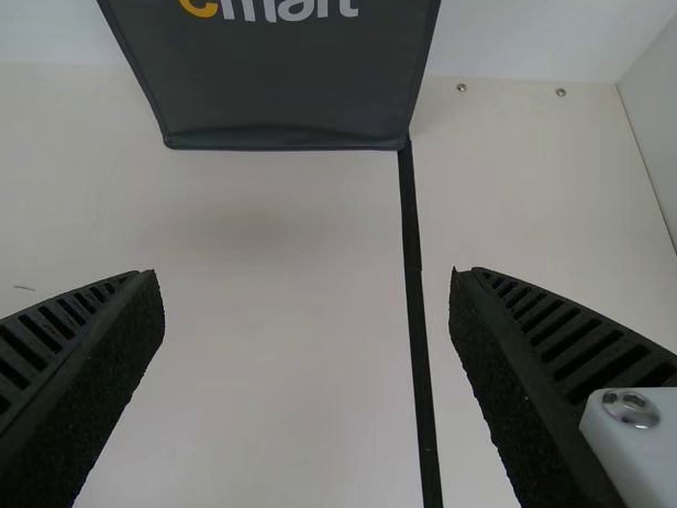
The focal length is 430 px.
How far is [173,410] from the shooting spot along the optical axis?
1.305 feet

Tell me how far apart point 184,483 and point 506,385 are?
37.8cm

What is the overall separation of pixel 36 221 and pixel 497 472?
1.775 feet

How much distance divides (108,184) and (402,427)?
42.0 cm

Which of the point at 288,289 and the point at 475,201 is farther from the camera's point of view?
the point at 475,201

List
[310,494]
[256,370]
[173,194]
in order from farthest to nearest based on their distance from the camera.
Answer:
[173,194]
[256,370]
[310,494]

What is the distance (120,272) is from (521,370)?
0.46 m

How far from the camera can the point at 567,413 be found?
6.8 cm

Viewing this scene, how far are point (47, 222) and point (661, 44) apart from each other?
2.487 ft

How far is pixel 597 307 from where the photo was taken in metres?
0.46

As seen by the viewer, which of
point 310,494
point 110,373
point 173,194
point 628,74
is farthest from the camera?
point 628,74

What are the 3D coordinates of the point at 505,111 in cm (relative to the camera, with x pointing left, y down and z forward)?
(-22.4, -19.1, 57.7)

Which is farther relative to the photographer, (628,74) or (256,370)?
(628,74)

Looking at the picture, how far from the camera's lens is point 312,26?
0.37 meters

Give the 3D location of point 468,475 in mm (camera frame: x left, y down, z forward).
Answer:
(-118, 200, 387)

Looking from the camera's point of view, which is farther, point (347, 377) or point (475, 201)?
point (475, 201)

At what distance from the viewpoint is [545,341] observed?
0.08 meters

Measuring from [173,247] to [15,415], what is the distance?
1.391 ft

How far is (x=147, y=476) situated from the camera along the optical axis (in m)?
0.37

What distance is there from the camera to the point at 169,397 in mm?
403

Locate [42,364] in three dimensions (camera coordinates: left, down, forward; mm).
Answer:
(54, 20, 78)

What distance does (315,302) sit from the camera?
0.45 metres

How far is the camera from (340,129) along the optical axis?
0.51 metres
